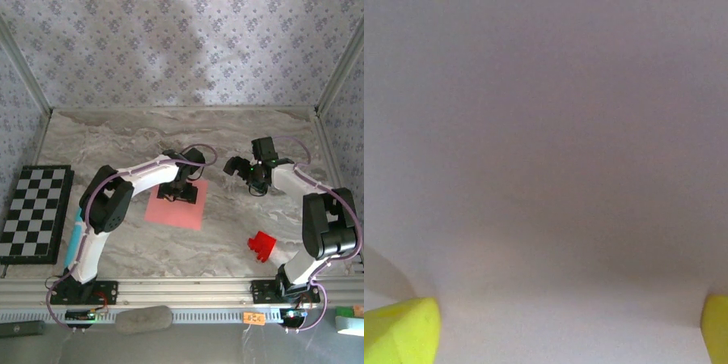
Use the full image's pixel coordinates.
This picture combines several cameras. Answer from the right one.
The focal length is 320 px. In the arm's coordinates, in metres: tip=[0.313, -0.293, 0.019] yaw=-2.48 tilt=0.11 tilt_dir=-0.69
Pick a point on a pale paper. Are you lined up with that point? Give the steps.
Pale paper: at (561, 162)
Where the gripper would land: (570, 309)
Gap right in the image ≈ -0.002 m
Gap up in the image ≈ 0.046 m
Image right, in the arm's axes = (cos(yaw), sin(yaw)) = (cos(-2.48), sin(-2.48)) = (-0.789, -0.614)
Image up, in the arm's axes = (-sin(yaw), cos(yaw)) = (0.614, -0.789)
Move = gap right × image right + gap up × image up = -0.002 × (-0.789, -0.614) + 0.046 × (0.614, -0.789) = (0.030, -0.035) m
New position = tip + move = (0.313, -0.293) + (0.030, -0.035) = (0.343, -0.328) m
Distance to move = √(0.030² + (-0.035)²) = 0.046 m
Lined up (within 0.02 m)? 0.046 ≥ 0.02, so no
